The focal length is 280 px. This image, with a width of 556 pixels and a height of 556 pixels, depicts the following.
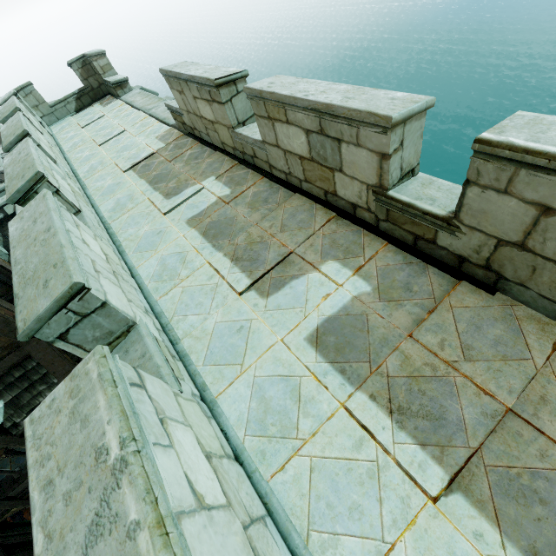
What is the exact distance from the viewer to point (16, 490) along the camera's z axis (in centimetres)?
1232

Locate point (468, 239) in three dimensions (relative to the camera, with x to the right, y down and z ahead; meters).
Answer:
(1.74, -0.35, 2.53)

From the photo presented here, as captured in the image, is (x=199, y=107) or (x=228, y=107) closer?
(x=228, y=107)

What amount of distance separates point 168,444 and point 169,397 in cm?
54

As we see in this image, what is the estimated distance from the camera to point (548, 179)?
1767mm

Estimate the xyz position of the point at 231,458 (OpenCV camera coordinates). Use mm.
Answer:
(-386, 1496, 2307)

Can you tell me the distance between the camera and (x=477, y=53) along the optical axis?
64250 millimetres

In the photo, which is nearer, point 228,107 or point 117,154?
point 228,107

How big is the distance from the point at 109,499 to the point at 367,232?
3374 mm

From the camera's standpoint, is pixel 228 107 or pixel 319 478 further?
pixel 228 107

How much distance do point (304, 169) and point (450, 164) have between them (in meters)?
55.2

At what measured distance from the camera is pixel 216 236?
4293mm

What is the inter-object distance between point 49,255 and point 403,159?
11.8ft

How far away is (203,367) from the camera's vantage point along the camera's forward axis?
9.93 feet

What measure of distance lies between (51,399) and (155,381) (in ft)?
2.03

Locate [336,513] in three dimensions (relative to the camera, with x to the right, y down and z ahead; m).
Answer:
(0.43, 1.75, 2.06)

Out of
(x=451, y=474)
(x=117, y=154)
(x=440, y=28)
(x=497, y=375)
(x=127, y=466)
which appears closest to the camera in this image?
(x=127, y=466)

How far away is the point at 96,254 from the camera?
10.9ft

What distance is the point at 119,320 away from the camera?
269cm

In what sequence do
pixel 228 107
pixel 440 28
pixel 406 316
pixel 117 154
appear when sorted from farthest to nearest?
pixel 440 28 > pixel 117 154 > pixel 228 107 > pixel 406 316

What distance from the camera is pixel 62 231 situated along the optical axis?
2.85 m

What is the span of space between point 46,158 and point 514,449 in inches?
307

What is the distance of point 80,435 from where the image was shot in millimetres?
1485
